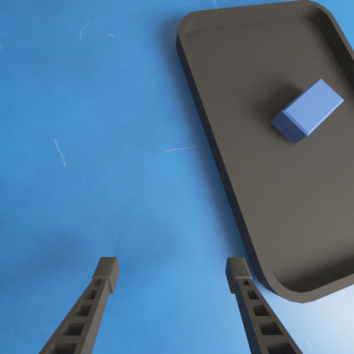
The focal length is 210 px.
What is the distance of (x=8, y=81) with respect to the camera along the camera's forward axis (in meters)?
0.17

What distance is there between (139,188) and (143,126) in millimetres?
51

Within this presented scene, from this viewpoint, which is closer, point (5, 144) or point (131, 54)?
point (5, 144)

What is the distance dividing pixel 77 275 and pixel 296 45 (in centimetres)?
27.6

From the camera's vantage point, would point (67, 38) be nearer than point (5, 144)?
No

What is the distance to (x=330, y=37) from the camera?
212 millimetres

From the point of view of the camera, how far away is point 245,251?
6.08 inches

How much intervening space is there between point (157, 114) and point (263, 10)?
0.486 ft

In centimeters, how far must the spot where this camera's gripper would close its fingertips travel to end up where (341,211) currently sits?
14.3

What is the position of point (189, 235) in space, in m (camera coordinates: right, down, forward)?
(0.009, 0.042, 0.153)

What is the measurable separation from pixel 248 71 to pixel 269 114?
45 mm

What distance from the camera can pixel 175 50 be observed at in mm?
194

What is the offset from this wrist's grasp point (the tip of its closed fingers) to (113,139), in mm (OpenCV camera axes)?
(-47, -80, 41)

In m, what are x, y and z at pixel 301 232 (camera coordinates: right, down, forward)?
(0.094, 0.042, 0.160)

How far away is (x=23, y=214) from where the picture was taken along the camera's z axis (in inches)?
5.64

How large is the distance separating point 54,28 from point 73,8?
0.092 ft

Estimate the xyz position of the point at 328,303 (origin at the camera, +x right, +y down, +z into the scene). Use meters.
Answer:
(0.109, 0.091, 0.152)

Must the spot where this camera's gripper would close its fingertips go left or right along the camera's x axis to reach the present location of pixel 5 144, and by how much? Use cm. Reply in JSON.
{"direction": "left", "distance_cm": 12.2}

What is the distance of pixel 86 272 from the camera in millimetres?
139

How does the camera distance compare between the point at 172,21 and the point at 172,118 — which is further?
the point at 172,21

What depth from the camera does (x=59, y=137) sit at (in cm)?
16.0

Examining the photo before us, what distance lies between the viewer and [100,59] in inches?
7.18

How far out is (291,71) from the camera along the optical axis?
201 millimetres

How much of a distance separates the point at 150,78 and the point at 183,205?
0.11 m
